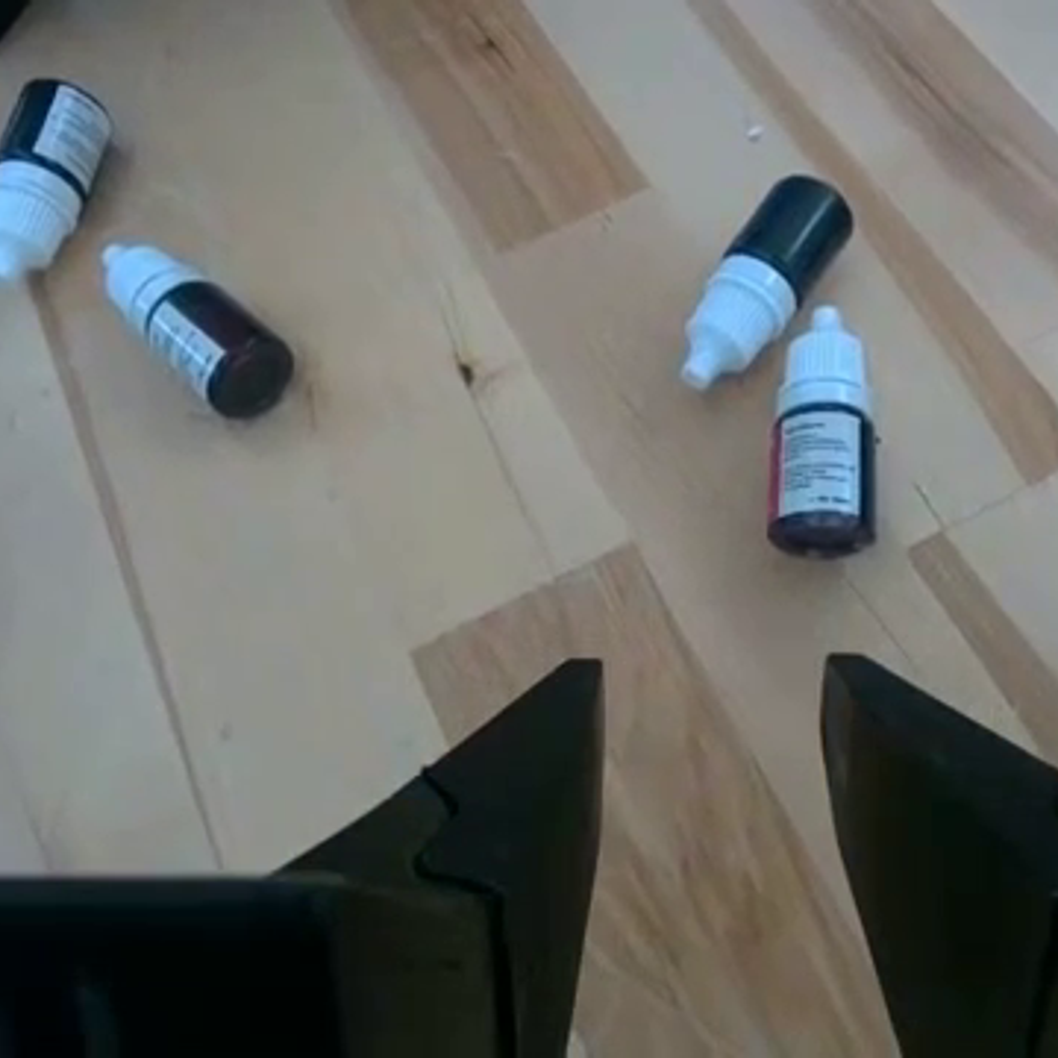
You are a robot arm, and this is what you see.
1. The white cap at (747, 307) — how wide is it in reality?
The breadth of the white cap at (747, 307) is about 1.5 cm.
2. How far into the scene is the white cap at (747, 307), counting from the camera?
From where the picture was taken, the white cap at (747, 307) is about 18.1 cm away.
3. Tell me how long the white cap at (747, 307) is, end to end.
Based on the photo, the length of the white cap at (747, 307) is estimated at 2.6 cm.
